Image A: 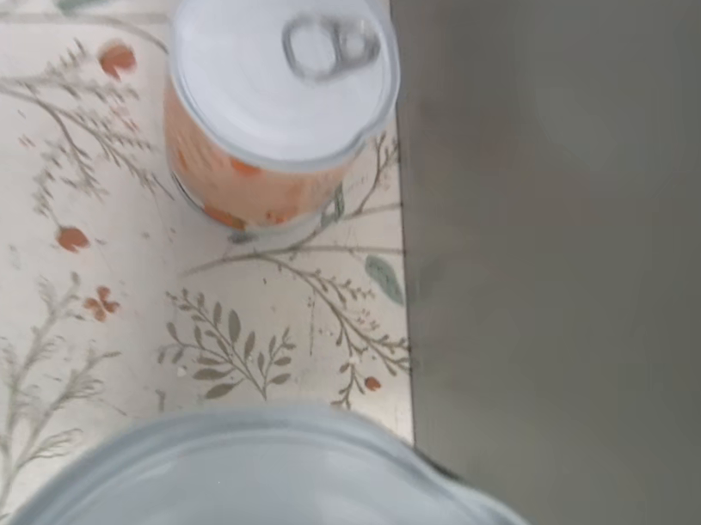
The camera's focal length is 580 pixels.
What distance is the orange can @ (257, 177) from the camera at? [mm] 182
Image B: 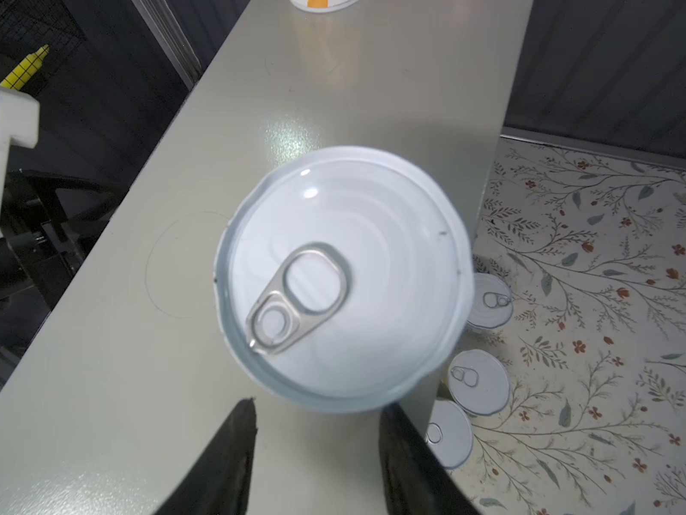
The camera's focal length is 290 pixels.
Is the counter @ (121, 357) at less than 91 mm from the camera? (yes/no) no
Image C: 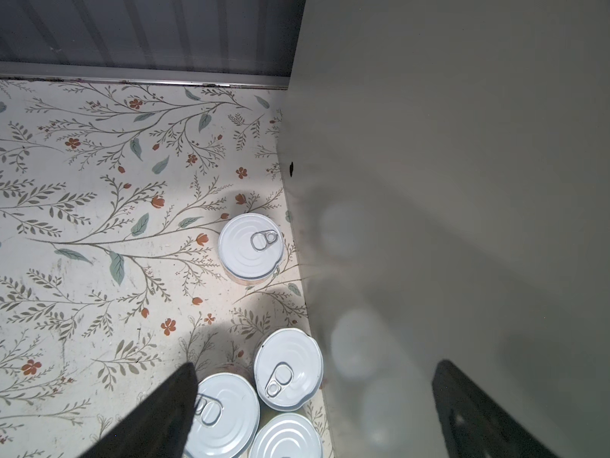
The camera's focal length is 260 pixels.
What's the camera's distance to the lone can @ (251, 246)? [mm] 303
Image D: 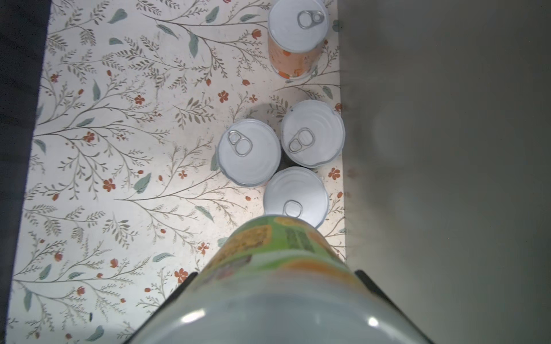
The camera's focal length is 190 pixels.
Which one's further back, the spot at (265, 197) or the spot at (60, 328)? spot at (60, 328)
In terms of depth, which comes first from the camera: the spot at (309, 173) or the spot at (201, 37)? spot at (309, 173)
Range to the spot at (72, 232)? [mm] 280
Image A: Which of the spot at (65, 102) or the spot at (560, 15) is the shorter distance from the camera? spot at (560, 15)
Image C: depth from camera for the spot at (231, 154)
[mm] 394
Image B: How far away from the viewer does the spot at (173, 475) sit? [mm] 125
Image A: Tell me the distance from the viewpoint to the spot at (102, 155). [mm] 219
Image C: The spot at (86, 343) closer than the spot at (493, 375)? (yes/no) no
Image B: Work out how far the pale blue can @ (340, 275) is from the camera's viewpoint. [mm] 83
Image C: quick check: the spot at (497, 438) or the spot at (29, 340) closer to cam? spot at (497, 438)
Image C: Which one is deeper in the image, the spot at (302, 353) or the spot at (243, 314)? spot at (243, 314)
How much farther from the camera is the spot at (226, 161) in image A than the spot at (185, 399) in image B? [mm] 43
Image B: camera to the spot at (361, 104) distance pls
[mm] 184
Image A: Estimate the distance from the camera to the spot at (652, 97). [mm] 134
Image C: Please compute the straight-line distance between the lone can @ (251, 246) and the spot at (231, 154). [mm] 161
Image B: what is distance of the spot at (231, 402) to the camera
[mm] 133
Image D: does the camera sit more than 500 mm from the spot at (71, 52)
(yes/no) no
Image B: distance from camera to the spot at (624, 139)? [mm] 557
